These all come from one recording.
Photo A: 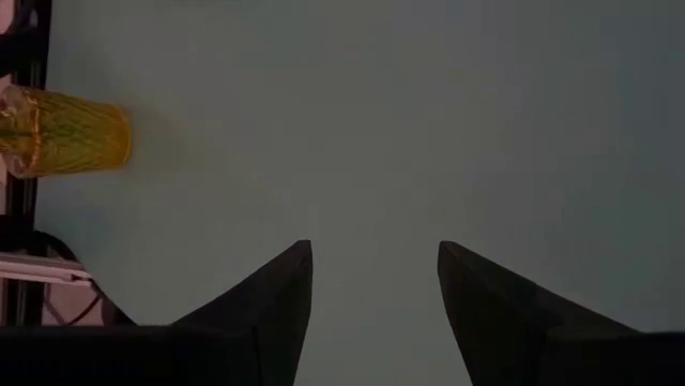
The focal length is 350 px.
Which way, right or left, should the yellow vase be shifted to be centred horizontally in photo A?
right
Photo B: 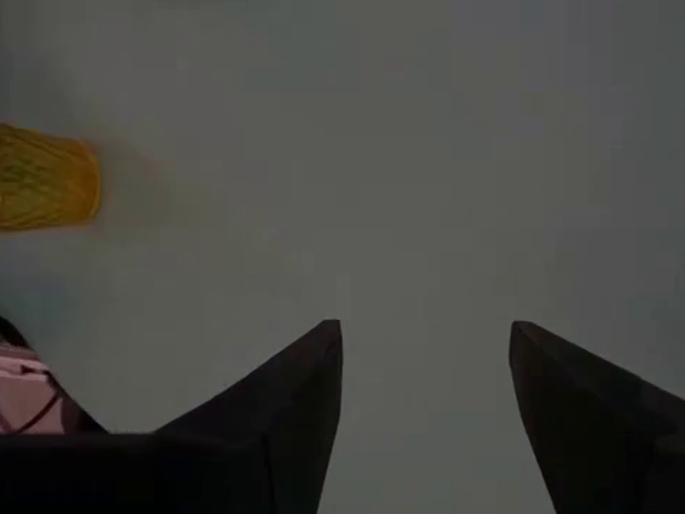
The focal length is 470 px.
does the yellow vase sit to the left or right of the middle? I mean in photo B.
left
